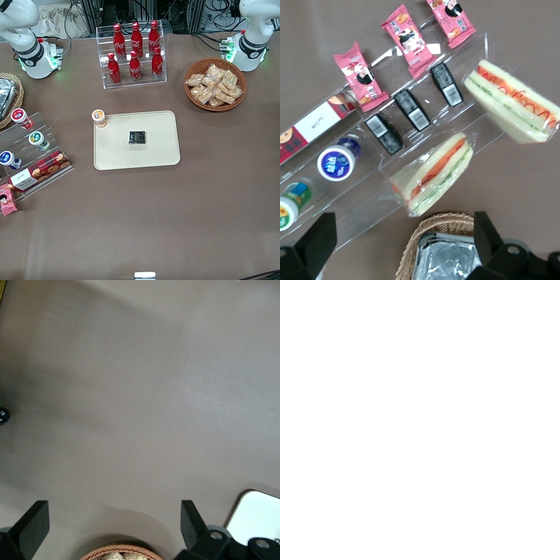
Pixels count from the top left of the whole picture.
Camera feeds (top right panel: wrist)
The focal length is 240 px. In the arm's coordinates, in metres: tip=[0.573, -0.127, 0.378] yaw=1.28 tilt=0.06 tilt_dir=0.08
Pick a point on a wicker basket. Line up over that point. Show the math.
Wicker basket: at (432, 228)
Spot straight below the gripper: (415, 125)
Gap right in the picture: about 0.035 m
Gap up in the picture: about -0.241 m
Picture right, in the arm's axes = (cos(yaw), sin(yaw)) = (cos(1.28), sin(1.28)) = (0.287, 0.958)
Picture up, in the arm's axes = (-sin(yaw), cos(yaw)) = (-0.958, 0.287)
Move = gap right * picture right + gap up * picture up = 0.035 * (0.287, 0.958) + (-0.241) * (-0.958, 0.287) = (0.241, -0.036) m
Goal = tip + move = (0.573, -0.127) + (0.241, -0.036) = (0.814, -0.163) m
Distance to move = sqrt(0.241^2 + (-0.036)^2) = 0.244 m
Lined up to begin with (within 0.02 m)? 0.244 >= 0.02, so no
